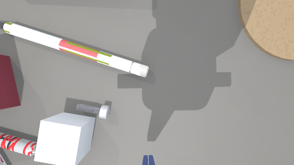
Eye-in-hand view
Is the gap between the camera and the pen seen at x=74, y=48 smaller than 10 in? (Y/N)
Y
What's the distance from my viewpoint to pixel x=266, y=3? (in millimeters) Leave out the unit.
131
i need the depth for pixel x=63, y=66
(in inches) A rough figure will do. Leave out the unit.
5
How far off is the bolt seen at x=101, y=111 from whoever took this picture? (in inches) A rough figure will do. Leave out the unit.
5
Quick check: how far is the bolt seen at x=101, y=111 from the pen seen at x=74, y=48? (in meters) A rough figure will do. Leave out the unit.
0.06
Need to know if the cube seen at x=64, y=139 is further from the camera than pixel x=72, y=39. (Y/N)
N
